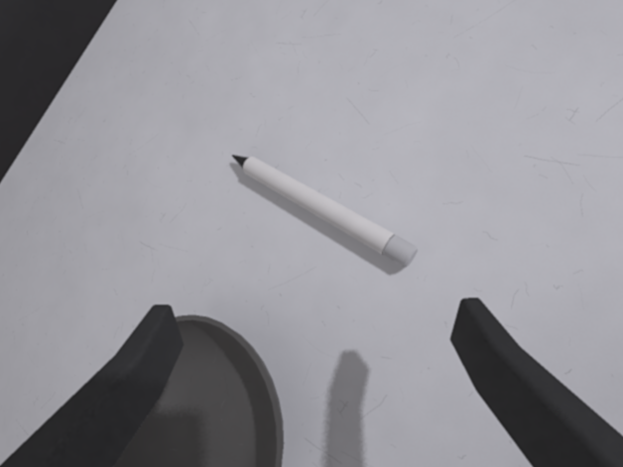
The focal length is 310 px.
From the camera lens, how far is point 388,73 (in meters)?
0.202

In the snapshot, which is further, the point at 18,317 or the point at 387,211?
the point at 18,317

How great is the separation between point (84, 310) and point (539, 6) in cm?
38.8

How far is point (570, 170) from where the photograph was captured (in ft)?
0.504

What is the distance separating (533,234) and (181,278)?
0.739 feet

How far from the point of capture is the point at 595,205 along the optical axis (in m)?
0.147

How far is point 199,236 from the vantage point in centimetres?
23.5

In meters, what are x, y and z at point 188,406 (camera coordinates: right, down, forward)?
(-0.081, 0.114, 0.204)

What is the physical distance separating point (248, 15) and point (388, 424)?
316 millimetres

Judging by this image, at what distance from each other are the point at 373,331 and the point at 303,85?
176 mm

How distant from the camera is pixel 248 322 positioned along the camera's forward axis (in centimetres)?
20.4

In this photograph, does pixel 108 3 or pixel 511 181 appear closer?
pixel 511 181

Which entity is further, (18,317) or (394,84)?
(18,317)

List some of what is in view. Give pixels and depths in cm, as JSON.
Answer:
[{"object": "bowl", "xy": [211, 408], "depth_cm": 19.7}, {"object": "marker", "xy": [330, 211], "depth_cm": 18.3}]

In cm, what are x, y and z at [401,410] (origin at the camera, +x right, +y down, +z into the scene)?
(4.6, 9.2, 16.1)

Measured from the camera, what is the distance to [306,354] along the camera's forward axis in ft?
0.609

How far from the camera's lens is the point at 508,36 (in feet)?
0.584

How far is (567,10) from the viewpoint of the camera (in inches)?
6.65
